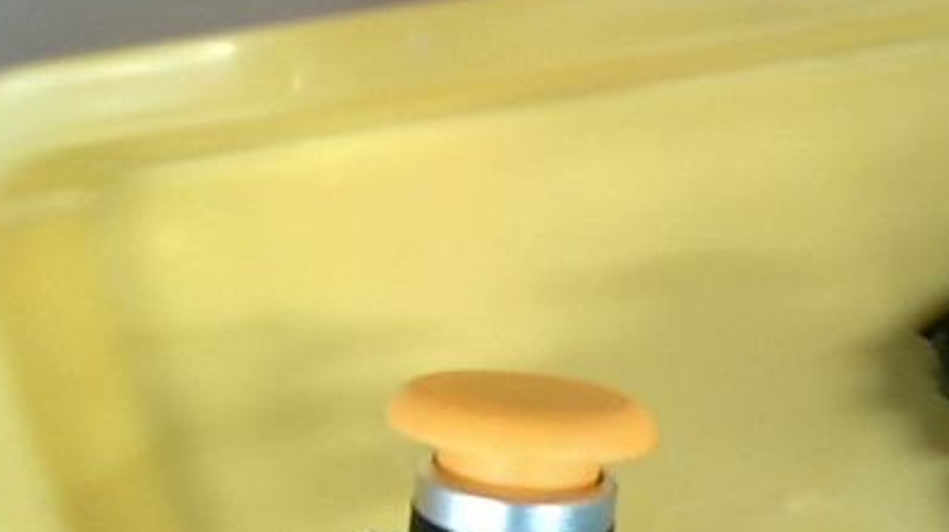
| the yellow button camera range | 0.130m. |
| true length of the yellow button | 0.039m. |
